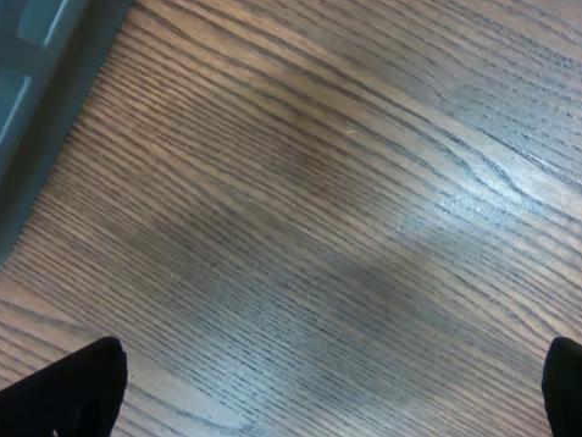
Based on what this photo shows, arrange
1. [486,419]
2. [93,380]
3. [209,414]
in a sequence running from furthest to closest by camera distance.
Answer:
[209,414]
[486,419]
[93,380]

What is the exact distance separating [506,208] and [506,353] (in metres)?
0.063

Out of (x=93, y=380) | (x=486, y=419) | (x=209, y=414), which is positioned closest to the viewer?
(x=93, y=380)

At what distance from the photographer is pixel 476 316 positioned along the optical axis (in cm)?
16.2

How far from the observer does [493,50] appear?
0.493 feet

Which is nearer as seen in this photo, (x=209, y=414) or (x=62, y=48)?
(x=62, y=48)

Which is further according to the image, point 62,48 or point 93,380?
point 62,48

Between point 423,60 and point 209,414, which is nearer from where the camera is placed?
point 423,60

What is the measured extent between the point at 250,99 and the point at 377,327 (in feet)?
0.370

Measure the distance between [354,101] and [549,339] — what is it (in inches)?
5.13

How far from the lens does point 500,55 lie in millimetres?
150

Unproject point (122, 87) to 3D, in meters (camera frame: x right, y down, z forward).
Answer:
(-0.074, -0.058, 0.182)

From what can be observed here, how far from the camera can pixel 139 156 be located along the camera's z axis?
18.3 cm

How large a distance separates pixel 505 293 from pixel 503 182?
0.047 m

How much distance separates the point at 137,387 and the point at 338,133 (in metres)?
0.153

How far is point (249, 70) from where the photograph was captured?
0.557 feet

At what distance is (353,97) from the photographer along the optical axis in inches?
6.41

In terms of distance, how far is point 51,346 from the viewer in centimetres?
20.3

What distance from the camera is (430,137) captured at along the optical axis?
6.23 inches

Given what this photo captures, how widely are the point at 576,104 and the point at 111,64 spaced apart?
196mm

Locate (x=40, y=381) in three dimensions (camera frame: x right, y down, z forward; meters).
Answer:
(-0.045, 0.030, 0.076)

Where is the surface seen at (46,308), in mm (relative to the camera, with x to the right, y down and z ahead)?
(-117, 43, 201)

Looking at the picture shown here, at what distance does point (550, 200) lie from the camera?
0.152 meters
